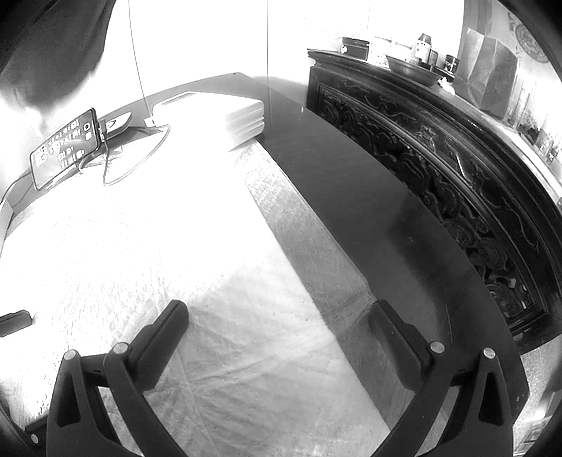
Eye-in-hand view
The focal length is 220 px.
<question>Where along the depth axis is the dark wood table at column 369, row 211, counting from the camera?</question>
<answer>15.0 cm.</answer>
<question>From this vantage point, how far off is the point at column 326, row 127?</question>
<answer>23.5 cm.</answer>
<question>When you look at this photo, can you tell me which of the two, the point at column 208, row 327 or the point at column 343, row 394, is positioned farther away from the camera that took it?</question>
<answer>The point at column 208, row 327.</answer>
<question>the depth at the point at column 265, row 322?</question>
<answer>10.5 cm.</answer>
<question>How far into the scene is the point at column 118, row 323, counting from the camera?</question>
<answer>9.8 cm.</answer>
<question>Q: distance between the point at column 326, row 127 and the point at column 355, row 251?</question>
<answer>17.7 cm.</answer>
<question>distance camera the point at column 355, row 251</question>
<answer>12.9 cm.</answer>
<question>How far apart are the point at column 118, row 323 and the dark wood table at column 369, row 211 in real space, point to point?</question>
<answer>18.7 cm.</answer>
